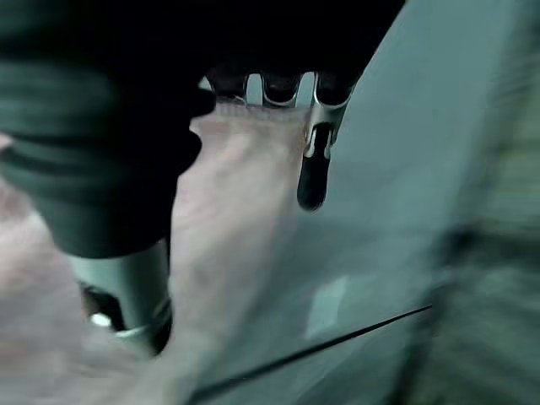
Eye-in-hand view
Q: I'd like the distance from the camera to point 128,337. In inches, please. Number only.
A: 3
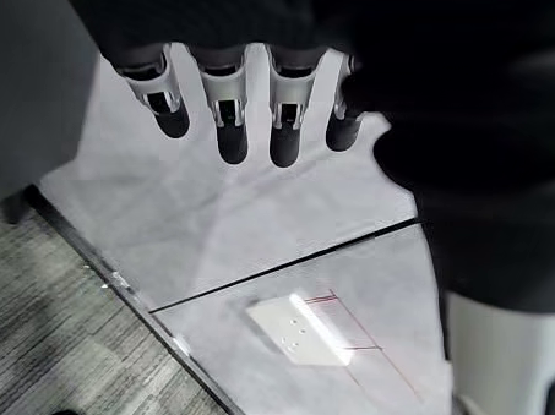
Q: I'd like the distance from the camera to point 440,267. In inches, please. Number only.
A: 3
